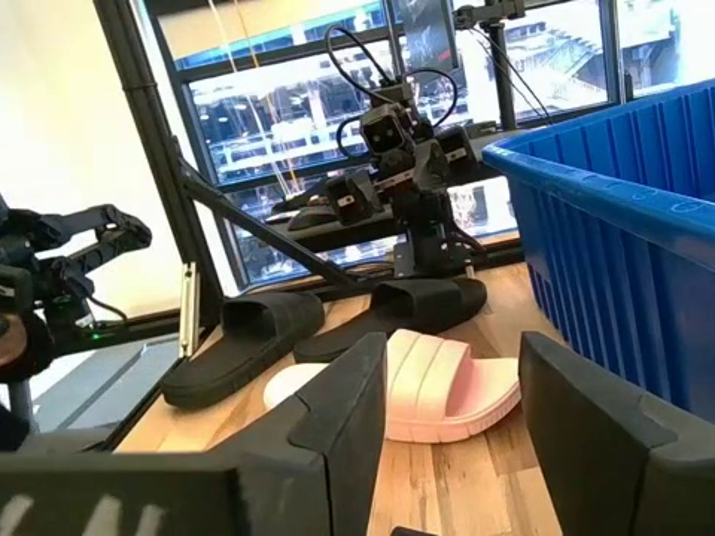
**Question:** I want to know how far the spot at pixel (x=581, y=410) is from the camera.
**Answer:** The depth of the spot at pixel (x=581, y=410) is 7.2 centimetres.

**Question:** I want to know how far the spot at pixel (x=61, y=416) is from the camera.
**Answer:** The depth of the spot at pixel (x=61, y=416) is 62.9 centimetres.

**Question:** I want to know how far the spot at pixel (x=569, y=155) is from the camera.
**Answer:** The depth of the spot at pixel (x=569, y=155) is 57.0 centimetres.

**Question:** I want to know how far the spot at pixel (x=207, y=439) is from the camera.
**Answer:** The depth of the spot at pixel (x=207, y=439) is 49.0 centimetres.

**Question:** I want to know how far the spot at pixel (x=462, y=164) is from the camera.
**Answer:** The depth of the spot at pixel (x=462, y=164) is 58.6 centimetres.

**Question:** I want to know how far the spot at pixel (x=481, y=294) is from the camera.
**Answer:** The depth of the spot at pixel (x=481, y=294) is 62.3 centimetres.

